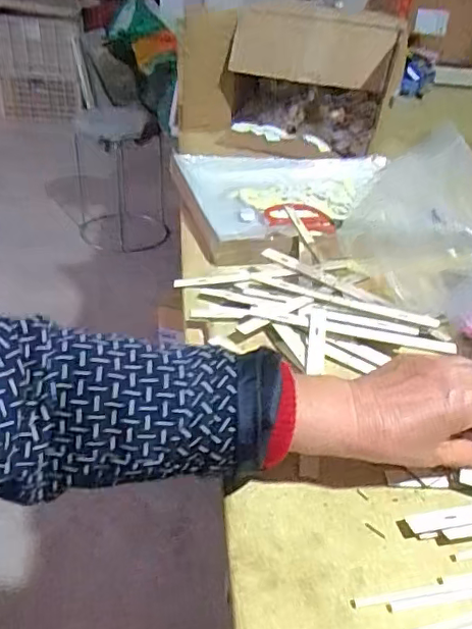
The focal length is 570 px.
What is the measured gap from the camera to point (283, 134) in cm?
112.4

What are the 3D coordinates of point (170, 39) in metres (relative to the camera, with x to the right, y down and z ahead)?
(-0.293, -1.231, 2.658)

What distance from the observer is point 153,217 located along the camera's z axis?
2311 mm

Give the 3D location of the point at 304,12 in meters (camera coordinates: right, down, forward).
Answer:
(0.123, -0.539, 1.064)

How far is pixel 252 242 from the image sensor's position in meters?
0.70

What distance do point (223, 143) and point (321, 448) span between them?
0.82 m

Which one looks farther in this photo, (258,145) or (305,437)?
(258,145)

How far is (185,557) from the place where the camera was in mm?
1144

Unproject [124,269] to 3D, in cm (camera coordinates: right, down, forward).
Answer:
(-42.4, -16.6, 218.6)

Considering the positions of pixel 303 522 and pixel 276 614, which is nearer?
pixel 276 614

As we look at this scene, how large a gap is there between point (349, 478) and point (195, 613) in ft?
2.58

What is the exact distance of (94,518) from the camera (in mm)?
1185

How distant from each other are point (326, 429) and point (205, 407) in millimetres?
84

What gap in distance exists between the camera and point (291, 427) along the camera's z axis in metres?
0.35

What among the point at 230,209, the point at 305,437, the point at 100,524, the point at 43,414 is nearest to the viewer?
the point at 43,414

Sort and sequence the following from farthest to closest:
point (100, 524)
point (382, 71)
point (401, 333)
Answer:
point (100, 524) > point (382, 71) > point (401, 333)

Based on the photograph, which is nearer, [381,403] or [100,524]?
[381,403]

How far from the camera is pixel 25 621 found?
101.3cm

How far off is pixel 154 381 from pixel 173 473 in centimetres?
6.2

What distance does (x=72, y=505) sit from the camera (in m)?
1.19

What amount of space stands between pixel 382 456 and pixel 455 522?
7.6cm

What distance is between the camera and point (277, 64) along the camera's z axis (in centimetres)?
104.7
